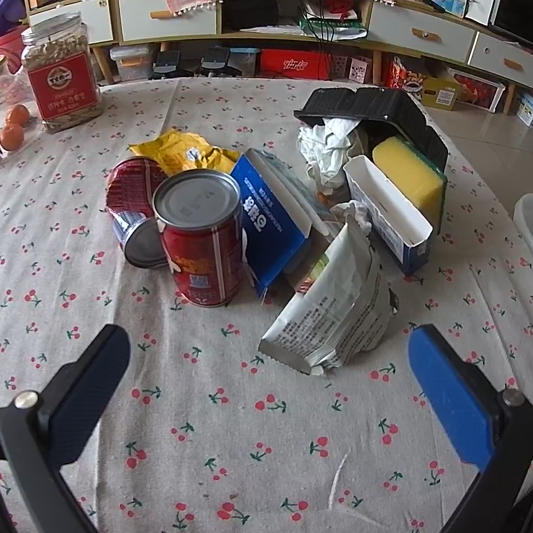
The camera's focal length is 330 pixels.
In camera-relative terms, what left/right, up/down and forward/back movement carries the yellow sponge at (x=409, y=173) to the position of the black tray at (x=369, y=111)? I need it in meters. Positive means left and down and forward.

(+0.029, -0.045, -0.001)

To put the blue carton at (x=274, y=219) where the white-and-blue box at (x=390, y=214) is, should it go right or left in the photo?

right

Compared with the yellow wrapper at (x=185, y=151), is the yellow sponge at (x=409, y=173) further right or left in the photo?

right

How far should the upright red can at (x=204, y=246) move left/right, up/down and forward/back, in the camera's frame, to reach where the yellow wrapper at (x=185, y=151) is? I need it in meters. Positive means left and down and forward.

(+0.049, -0.091, +0.143)

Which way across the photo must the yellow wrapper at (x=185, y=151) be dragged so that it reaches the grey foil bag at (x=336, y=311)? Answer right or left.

right

